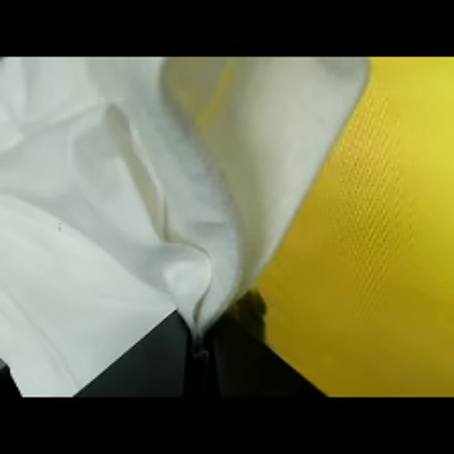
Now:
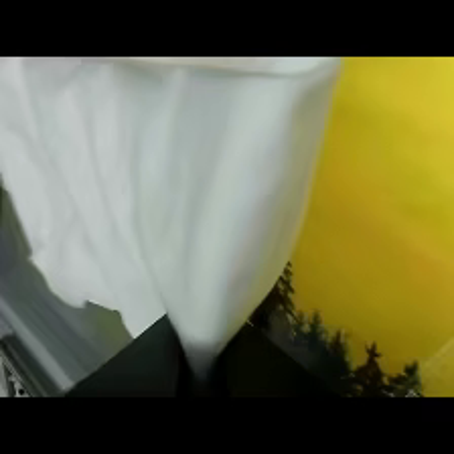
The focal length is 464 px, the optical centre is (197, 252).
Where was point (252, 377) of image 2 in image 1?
on the gripper
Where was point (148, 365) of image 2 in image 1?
on the gripper
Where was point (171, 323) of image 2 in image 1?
on the gripper
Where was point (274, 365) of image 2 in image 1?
on the gripper
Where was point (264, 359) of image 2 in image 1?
on the gripper
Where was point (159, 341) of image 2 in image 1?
on the gripper
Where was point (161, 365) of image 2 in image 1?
on the gripper
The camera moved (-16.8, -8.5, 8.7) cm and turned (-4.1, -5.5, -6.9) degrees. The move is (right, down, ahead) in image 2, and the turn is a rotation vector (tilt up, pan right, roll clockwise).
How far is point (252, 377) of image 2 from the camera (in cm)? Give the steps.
In image 1: it moves with the camera, so can't triangulate
Depth ≈ 10.8 cm
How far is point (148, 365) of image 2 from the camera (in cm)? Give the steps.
In image 1: it moves with the camera, so can't triangulate
Depth ≈ 11.3 cm
